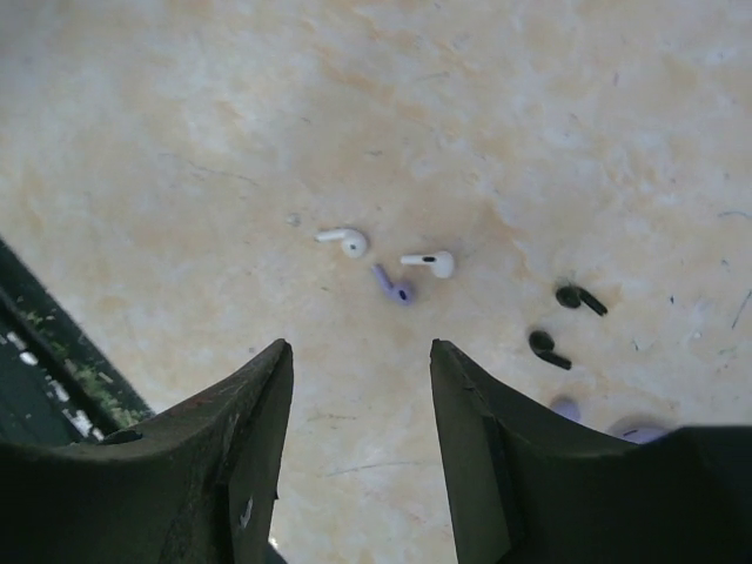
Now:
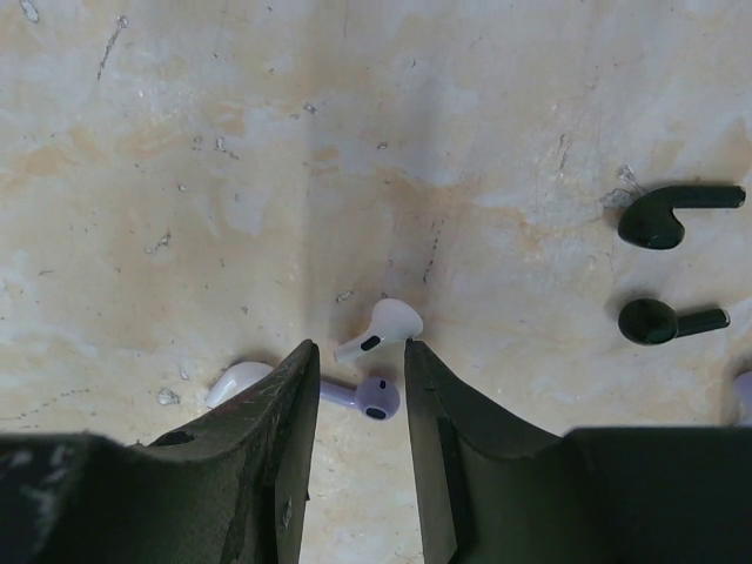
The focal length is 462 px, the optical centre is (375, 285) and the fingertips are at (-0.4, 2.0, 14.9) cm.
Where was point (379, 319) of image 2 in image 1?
[436, 255]
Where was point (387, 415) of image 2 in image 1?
[409, 300]
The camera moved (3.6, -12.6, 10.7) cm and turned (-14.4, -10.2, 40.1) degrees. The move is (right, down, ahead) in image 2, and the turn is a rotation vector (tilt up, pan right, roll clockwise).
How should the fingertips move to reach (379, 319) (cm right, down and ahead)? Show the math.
In image 1: (436, 255)
Lens distortion: small
With the camera's turn undone = (436, 255) rotated by (14.4, 10.2, -40.1) degrees = (443, 74)
Disparity in y = 74 − 319 = -245 px
Pixels from centre = 74 − 285 = -211 px
Depth = (focal length × move down − pixels from centre × move ahead) ÷ disparity = (462 × (-12.6) − (-211) × 10.7) ÷ (-245) = (-5821.2 − (-2257.7)) ÷ (-245) = -3563.5 ÷ (-245) = 14.5 cm
Right of the camera = (x − centre x) × depth ÷ focal length = (379 − 375) × 14.5 ÷ 462 = 0.1 cm
Down from the camera = (y − centre y) × depth ÷ focal length = (319 − 285) × 14.5 ÷ 462 = 1.1 cm
From the fingertips = (right, down, depth) − fingertips = (0.1, 1.1, 14.5) − (-0.4, 2.0, 14.9) = (0.5, -0.9, -0.4) cm
Between the fingers? yes
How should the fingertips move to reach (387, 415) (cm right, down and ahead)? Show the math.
In image 1: (409, 300)
Lens distortion: small
With the camera's turn undone = (409, 300) rotated by (14.4, 10.2, -40.1) degrees = (451, 134)
Disparity in y = 134 − 415 = -281 px
Pixels from centre = 134 − 285 = -151 px
Depth = (focal length × move down − pixels from centre × move ahead) ÷ disparity = (462 × (-12.6) − (-151) × 10.7) ÷ (-281) = (-5821.2 − (-1615.7)) ÷ (-281) = -4205.5 ÷ (-281) = 15.0 cm
Right of the camera = (x − centre x) × depth ÷ focal length = (387 − 375) × 15.0 ÷ 462 = 0.4 cm
Down from the camera = (y − centre y) × depth ÷ focal length = (415 − 285) × 15.0 ÷ 462 = 4.2 cm
From the fingertips = (right, down, depth) − fingertips = (0.4, 4.2, 15.0) − (-0.4, 2.0, 14.9) = (0.8, 2.2, 0.1) cm
Between the fingers? maybe
